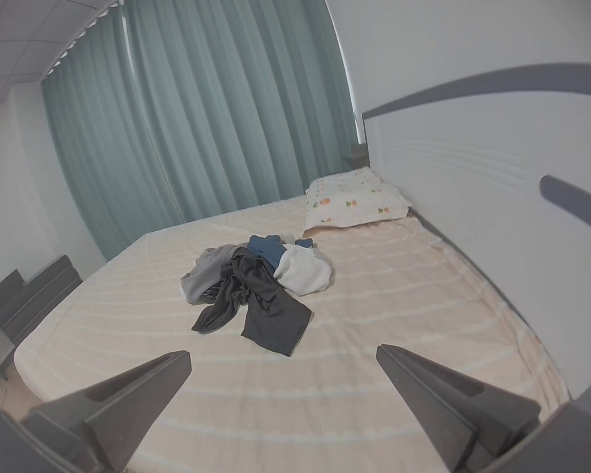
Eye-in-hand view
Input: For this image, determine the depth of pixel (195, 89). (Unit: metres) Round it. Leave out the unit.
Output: 1.4
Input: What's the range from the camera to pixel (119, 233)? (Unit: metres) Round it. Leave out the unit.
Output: 2.0
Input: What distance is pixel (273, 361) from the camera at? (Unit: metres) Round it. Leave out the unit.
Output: 0.4
